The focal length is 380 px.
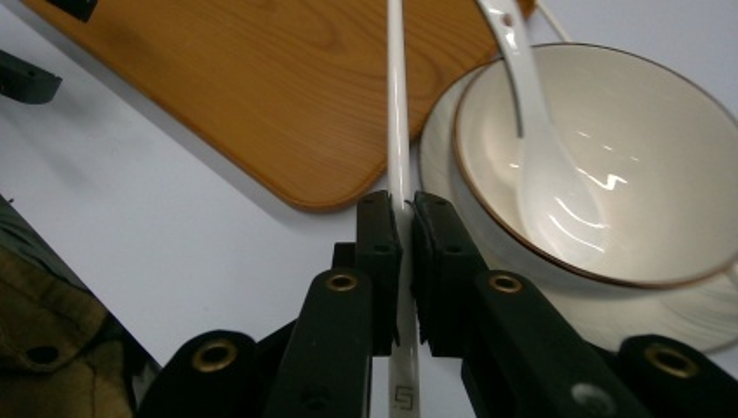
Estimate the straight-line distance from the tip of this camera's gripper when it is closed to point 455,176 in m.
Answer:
0.057

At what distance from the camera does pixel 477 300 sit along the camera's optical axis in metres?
0.069

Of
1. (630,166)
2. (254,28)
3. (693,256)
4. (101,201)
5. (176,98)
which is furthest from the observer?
(254,28)

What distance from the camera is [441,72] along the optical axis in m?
0.264

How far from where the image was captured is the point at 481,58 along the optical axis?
0.270m

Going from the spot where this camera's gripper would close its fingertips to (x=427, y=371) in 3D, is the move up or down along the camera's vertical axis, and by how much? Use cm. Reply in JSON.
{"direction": "down", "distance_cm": 6.9}

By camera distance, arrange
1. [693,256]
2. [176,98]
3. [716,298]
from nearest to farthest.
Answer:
[693,256]
[716,298]
[176,98]

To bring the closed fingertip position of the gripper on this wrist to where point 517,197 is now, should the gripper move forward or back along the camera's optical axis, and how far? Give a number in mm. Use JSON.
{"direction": "forward", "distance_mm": 60}

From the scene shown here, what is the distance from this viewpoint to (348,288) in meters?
0.070

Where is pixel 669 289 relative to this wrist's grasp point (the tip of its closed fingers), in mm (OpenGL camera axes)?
(85, -19, -5)

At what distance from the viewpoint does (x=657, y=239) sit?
0.157 meters

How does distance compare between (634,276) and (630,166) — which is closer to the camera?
(634,276)

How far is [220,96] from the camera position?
0.815 ft

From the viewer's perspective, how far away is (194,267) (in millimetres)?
196

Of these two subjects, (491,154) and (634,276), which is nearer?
(634,276)

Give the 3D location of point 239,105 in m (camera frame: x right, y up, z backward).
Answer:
(-0.084, 0.067, -0.246)

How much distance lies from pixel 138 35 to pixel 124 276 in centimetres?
18.7

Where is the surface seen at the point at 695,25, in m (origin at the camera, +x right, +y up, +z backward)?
(0.258, 0.145, -0.297)

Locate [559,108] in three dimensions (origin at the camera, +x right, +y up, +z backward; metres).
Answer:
(0.097, 0.050, -0.190)

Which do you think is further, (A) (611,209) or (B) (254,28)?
(B) (254,28)

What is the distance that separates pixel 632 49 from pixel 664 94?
152 millimetres

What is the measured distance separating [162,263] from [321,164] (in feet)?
0.329

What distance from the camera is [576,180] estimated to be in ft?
0.591

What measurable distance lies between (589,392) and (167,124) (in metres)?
0.258

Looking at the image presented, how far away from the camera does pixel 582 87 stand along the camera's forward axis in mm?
182

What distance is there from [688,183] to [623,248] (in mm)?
37
